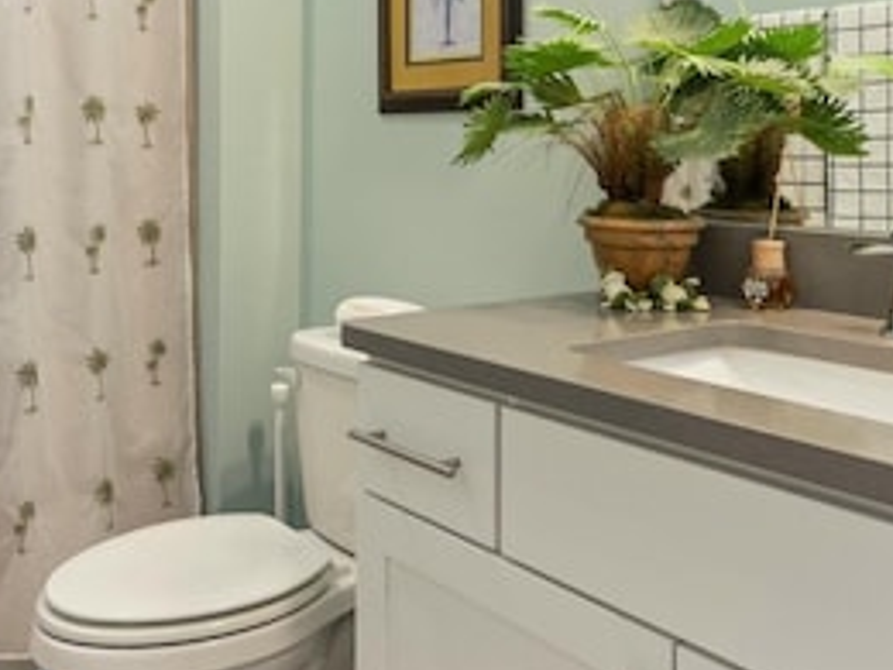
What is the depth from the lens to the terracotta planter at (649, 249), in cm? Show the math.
Edges: (580, 226), (703, 229)
Physical size across the view ≈ 15.5 cm
Size in the image = √((703 - 580)² + (229 - 226)²) = 123 px
Focal length ≈ 1030 px
Distance = focal length · physical size / size in the image = 1030 · 15.5 / 123 = 129.8 cm
